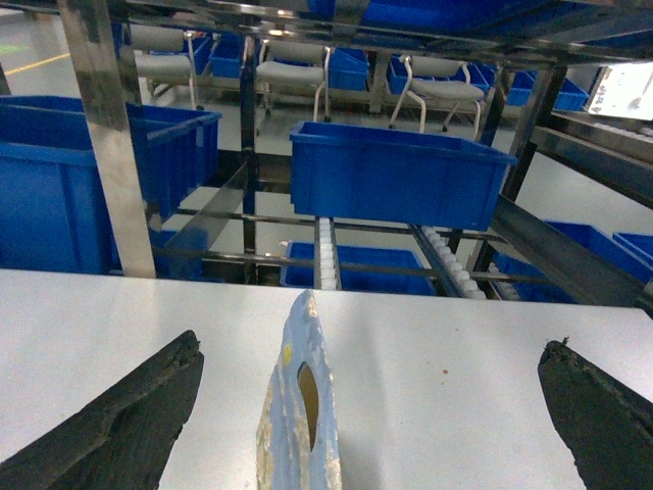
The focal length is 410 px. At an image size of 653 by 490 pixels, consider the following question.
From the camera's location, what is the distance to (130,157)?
0.389 m

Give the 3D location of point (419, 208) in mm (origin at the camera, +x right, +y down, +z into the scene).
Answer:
(185, -101, 901)

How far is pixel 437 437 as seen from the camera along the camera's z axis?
1.111 ft

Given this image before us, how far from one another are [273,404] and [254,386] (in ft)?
0.362

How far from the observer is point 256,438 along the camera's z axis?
0.323 meters

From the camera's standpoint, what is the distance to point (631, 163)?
2.435ft

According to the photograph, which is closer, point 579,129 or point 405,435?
point 405,435

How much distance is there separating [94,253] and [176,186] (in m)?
0.305

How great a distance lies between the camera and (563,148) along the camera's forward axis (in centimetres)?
94.2

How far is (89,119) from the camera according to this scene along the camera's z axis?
1.205 feet

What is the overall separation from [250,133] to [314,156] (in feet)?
1.096

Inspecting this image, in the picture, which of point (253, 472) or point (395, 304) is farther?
point (395, 304)

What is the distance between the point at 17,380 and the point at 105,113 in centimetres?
24.3

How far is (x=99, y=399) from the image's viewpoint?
0.075 meters

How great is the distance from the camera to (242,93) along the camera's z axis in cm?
103.3

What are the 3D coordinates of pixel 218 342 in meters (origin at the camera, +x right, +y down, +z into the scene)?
(-0.114, 0.086, 0.404)

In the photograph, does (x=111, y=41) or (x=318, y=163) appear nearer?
(x=111, y=41)
